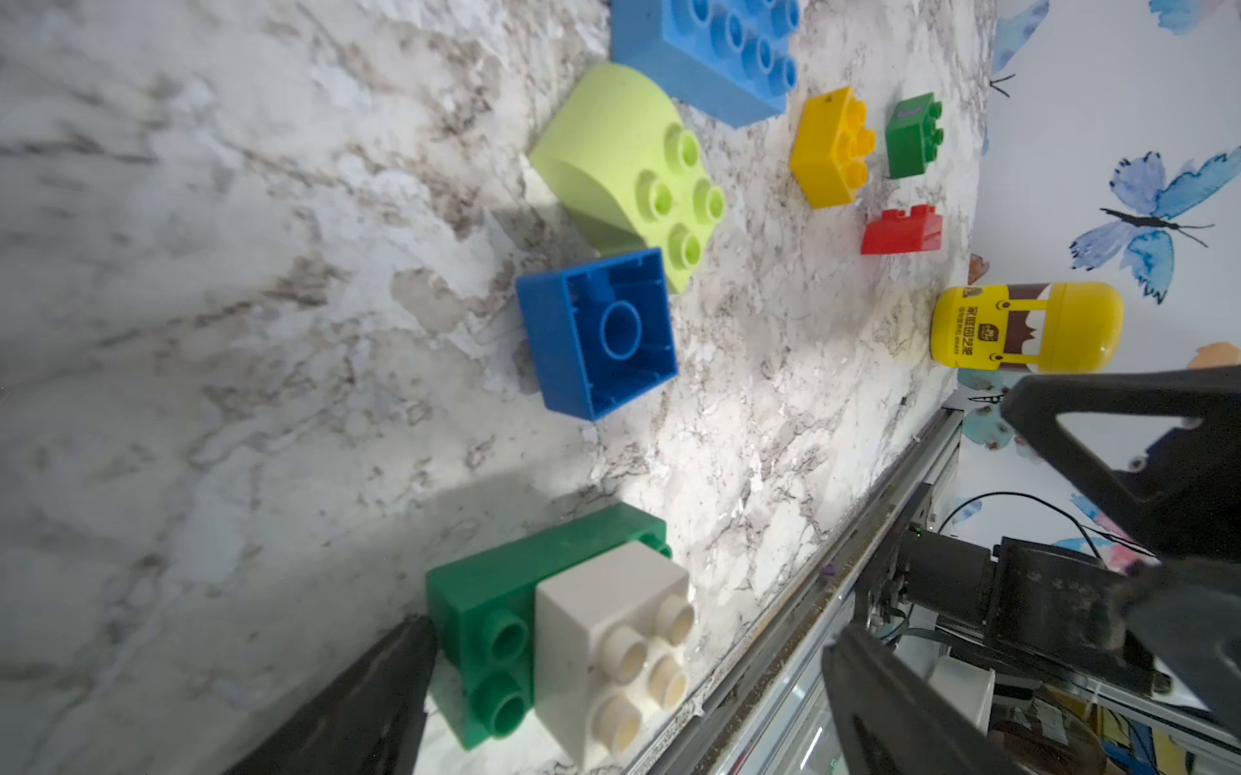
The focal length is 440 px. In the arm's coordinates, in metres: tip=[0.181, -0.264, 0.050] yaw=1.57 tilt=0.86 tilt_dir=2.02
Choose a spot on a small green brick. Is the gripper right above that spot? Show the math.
Small green brick: at (915, 138)
Where the gripper would land: (626, 641)
Error right in the image ≈ 0.271 m
Error up in the image ≈ 0.174 m
Image right, in the arm's axes = (cos(yaw), sin(yaw)) = (cos(1.57), sin(1.57)) = (0.001, 1.000)
Image up, in the arm's axes = (-sin(yaw), cos(yaw)) = (-1.000, 0.001)
Move = error right × image right + error up × image up = 0.271 × (0.001, 1.000) + 0.174 × (-1.000, 0.001) = (-0.174, 0.271) m
Target = tip + move = (0.181, -0.264) + (-0.174, 0.271) = (0.007, 0.007) m
Distance to move = √((-0.174)² + 0.271²) = 0.322 m
Lined up (within 0.02 m)? 0.322 ≥ 0.02, so no
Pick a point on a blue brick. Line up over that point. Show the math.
Blue brick: at (596, 316)
Where the gripper would land: (626, 641)
Error right in the image ≈ 0.005 m, ignoring height (the point only appears left of the landing spot because of the viewpoint)
Error up in the image ≈ 0.066 m
Image right, in the arm's axes = (cos(yaw), sin(yaw)) = (cos(1.57), sin(1.57)) = (0.001, 1.000)
Image up, in the arm's axes = (-sin(yaw), cos(yaw)) = (-1.000, 0.001)
Move = error right × image right + error up × image up = 0.005 × (0.001, 1.000) + 0.066 × (-1.000, 0.001) = (-0.066, 0.005) m
Target = tip + move = (0.181, -0.264) + (-0.066, 0.005) = (0.115, -0.259) m
Distance to move = √((-0.066)² + 0.005²) = 0.066 m
Already lined up (within 0.02 m)? 0.066 ≥ 0.02, so no
